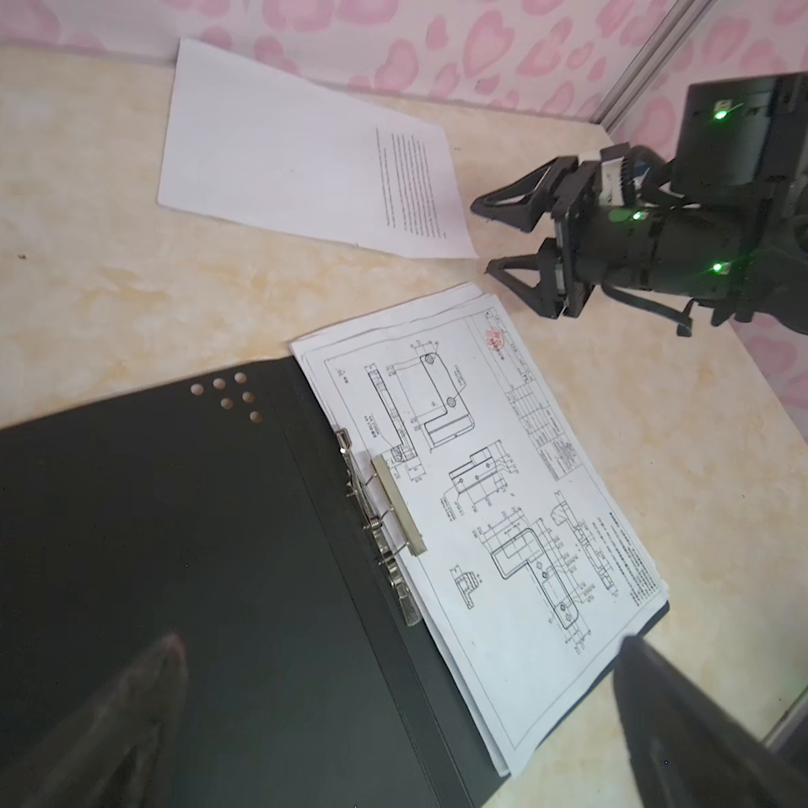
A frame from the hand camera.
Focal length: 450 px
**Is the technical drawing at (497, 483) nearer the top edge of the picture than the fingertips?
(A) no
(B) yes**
B

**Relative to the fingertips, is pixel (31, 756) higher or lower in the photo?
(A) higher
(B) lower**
B

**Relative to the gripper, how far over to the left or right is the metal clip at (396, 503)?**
3 millimetres right.

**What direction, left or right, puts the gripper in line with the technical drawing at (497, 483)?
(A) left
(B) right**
B

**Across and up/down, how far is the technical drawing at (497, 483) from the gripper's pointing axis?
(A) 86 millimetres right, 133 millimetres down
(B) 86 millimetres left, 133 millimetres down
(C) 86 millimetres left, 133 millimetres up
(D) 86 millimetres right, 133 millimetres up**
A

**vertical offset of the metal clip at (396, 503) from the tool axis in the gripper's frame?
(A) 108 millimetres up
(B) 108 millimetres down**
B

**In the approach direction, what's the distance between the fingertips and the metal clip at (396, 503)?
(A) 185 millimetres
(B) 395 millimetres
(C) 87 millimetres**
A

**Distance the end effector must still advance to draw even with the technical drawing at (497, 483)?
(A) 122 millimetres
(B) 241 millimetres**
B

